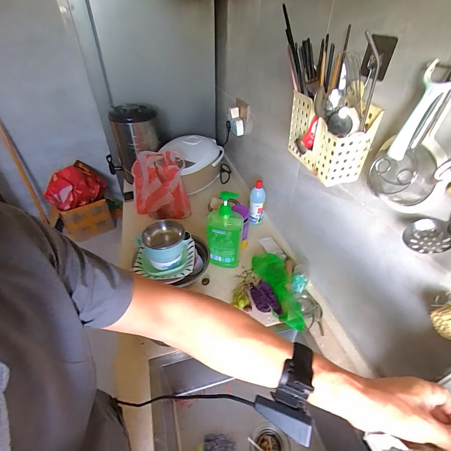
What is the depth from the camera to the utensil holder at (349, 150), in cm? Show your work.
Edge pixels: (288, 135), (370, 149)
True size parallel to the image plane ≈ 17.5 cm
Size in the image = √((370 − 288)² + (149 − 135)²) = 83 px
Focal length ≈ 250 px
Depth = focal length × true size / size in the image = 250 × 17.5 / 83 = 52.7 cm
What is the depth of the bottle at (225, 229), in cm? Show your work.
Edge pixels: (228, 191), (221, 267)
True size parallel to the image plane ≈ 24.8 cm
Size in the image = √((228 − 221)² + (267 − 191)²) = 76 px
Depth = focal length × true size / size in the image = 250 × 24.8 / 76 = 81.6 cm
